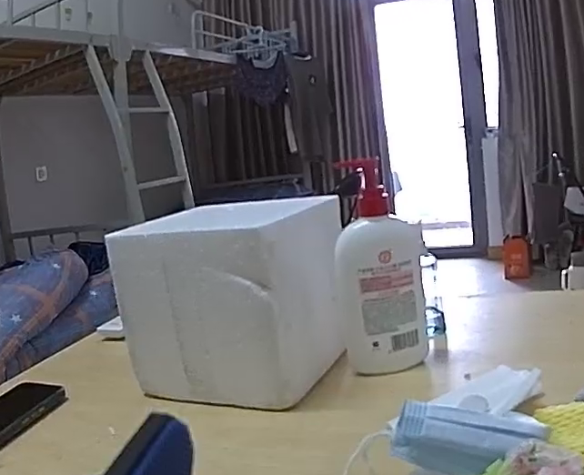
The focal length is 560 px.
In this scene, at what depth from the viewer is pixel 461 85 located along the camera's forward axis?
3715 mm

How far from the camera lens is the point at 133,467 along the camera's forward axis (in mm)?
92

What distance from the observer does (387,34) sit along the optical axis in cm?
387.1

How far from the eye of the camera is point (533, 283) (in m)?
3.03

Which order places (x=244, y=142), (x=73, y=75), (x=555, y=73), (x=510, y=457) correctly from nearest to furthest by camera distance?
(x=510, y=457) → (x=73, y=75) → (x=555, y=73) → (x=244, y=142)

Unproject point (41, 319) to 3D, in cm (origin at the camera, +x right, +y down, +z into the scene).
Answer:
(-77.8, 23.5, 157.5)

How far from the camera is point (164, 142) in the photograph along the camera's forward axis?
394.5 centimetres

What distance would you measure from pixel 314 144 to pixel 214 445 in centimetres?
352.7

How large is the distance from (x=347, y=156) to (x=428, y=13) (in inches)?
47.69

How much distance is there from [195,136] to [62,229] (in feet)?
6.62

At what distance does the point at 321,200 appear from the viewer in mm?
563

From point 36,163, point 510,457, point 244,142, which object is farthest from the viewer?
point 244,142

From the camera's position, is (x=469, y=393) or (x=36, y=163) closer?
(x=469, y=393)

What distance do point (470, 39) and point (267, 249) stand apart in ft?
12.12

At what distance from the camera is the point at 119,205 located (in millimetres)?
3517

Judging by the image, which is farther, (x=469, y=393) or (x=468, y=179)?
(x=468, y=179)

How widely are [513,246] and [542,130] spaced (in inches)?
33.24

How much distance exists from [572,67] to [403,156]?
1371mm

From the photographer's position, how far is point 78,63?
2.28m

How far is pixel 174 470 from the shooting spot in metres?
0.10

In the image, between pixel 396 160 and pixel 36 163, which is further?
pixel 396 160

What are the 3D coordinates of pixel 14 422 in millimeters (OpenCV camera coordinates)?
(-277, 168, 470)

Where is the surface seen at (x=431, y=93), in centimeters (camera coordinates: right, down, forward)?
(96.9, -104.1, 382.3)
